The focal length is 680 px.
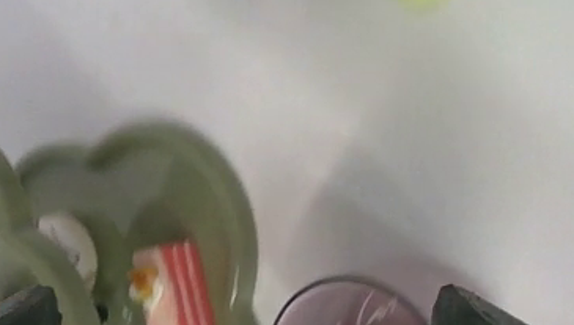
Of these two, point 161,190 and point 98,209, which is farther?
point 98,209

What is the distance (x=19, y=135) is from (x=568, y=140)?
40.4 centimetres

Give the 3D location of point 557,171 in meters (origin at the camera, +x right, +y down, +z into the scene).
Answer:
(0.127, 0.005, 0.325)

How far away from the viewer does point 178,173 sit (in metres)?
0.441

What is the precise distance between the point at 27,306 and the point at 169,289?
0.288 metres

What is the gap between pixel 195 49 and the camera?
1.446 feet

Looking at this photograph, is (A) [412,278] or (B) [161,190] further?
(B) [161,190]

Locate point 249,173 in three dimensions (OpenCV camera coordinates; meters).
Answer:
(-0.024, 0.007, 0.418)

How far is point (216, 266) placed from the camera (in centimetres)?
42.3

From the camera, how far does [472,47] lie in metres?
0.348

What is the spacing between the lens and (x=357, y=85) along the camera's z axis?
38.0 centimetres

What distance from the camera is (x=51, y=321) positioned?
13.8cm

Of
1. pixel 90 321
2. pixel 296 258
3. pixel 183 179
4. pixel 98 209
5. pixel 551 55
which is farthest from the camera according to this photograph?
pixel 98 209

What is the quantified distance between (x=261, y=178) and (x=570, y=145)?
17.3 cm

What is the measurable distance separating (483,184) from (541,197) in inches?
1.11

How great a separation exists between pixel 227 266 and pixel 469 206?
0.500 feet

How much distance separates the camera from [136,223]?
462mm

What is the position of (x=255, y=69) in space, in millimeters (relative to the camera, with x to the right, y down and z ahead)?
(-20, -55, 416)

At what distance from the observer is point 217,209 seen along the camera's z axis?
422mm

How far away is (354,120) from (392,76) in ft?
0.103

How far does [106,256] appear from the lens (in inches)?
18.74

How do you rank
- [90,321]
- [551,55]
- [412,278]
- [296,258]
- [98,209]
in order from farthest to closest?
[98,209]
[296,258]
[412,278]
[551,55]
[90,321]

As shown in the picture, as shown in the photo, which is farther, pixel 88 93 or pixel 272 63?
pixel 88 93
